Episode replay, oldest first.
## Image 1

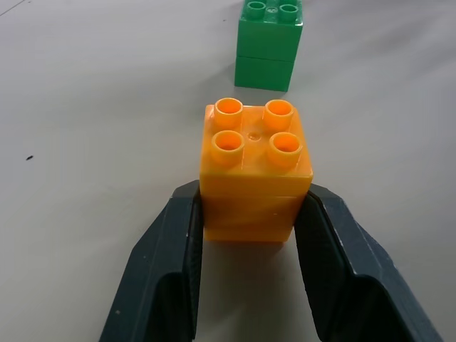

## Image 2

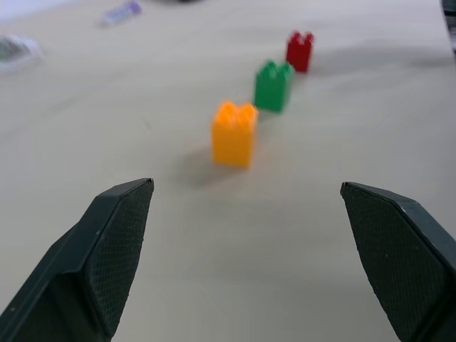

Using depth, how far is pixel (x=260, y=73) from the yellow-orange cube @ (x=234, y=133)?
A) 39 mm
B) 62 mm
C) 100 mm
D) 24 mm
C)
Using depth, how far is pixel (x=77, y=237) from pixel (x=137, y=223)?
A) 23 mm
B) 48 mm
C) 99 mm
A)
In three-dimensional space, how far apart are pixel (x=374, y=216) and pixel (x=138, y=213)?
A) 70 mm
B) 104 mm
A)
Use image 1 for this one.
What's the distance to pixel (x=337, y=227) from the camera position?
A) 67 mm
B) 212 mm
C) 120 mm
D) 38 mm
A)
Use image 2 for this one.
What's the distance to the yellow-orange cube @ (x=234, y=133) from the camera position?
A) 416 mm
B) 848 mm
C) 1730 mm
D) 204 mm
D)
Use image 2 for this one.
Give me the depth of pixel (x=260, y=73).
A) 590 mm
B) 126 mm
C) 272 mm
C)
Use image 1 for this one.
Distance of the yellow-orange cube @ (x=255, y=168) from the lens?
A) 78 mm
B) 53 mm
A)
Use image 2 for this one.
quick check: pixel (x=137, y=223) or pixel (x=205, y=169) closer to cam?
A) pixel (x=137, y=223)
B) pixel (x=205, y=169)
A)
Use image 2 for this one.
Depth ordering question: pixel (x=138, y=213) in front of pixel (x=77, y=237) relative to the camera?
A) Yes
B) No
B)
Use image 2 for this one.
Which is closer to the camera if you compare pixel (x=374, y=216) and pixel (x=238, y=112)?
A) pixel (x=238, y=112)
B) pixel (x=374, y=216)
B)
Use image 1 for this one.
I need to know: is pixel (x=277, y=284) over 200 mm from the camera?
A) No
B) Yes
A)
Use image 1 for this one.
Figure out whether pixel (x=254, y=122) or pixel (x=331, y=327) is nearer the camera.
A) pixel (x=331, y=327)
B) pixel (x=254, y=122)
A)
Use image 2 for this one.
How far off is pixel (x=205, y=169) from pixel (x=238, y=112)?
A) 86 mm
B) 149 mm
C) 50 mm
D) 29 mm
C)
